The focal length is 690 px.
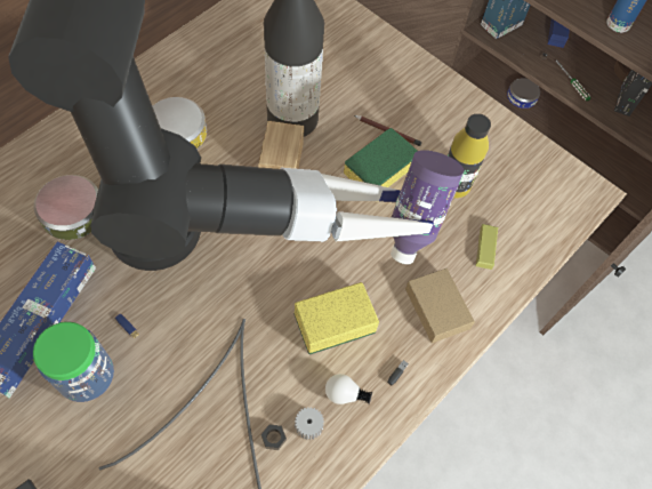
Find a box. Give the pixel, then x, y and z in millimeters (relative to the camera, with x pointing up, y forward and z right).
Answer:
(439, 305), at (-77, 861, 142)

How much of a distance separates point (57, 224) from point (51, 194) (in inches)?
1.84

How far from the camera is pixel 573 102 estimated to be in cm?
169.7

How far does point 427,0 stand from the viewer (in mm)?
1666

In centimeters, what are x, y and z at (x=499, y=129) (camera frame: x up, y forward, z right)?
(17.1, 102.9, 25.8)

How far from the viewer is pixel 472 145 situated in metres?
0.872

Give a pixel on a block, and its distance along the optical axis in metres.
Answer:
(487, 247), 0.918 metres

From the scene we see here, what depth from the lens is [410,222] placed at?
2.569 ft

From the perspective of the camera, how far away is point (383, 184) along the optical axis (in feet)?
3.107

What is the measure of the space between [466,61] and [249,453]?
58.66 inches

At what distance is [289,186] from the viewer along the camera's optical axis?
728 mm

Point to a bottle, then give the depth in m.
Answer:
(425, 199), 0.787 m

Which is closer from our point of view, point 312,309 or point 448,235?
point 312,309

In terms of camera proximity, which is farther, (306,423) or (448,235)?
(448,235)

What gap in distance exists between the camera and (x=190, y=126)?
961mm

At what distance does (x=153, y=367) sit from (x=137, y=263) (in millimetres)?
135

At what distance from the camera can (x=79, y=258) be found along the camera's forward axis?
0.852 metres

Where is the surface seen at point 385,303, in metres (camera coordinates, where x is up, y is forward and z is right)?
(-0.076, 0.888, 0.077)

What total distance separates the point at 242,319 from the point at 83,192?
0.271 metres
